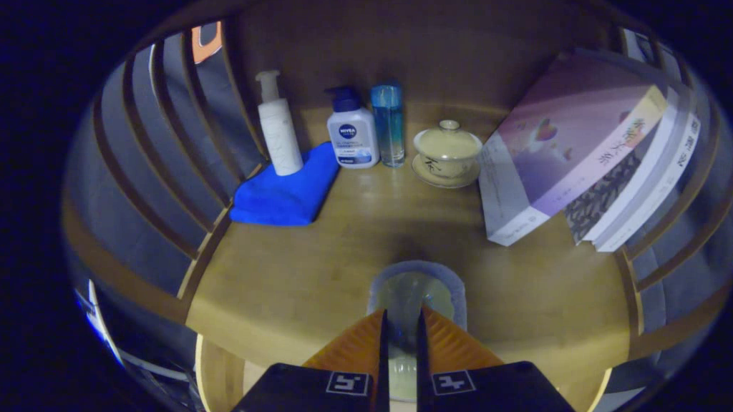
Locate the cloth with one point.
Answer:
[289,191]

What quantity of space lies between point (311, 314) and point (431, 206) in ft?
0.62

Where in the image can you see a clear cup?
(417, 291)

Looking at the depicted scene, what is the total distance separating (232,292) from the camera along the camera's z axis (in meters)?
0.21

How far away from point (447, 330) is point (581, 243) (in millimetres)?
229

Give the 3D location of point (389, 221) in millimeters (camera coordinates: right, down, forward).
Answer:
(25, 20, 256)

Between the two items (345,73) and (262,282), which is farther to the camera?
(345,73)

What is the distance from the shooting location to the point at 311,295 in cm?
20.2

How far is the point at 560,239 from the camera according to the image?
19.2 cm

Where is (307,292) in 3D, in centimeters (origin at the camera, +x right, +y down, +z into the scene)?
(-6.1, 9.5, 20.6)

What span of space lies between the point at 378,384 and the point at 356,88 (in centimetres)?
32.9

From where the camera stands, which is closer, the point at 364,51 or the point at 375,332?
the point at 375,332

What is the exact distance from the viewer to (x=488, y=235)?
207 mm

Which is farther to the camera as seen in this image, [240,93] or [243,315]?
[240,93]

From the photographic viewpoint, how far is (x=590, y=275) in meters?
0.15

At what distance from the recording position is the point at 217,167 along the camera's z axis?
27.3 cm

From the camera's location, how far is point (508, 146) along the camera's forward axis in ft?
0.71

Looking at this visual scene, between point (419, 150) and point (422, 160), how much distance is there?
0.061 ft

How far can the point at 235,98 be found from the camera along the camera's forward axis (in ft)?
0.89
